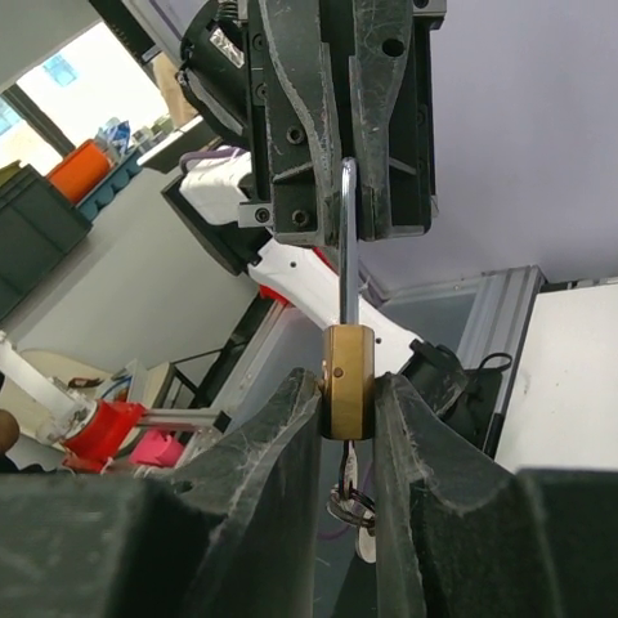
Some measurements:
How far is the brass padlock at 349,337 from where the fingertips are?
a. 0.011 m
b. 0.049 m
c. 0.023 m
c
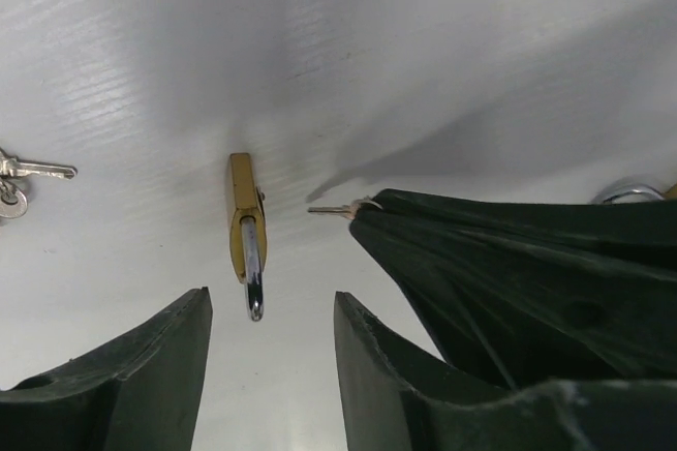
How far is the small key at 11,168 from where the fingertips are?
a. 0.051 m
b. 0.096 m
b
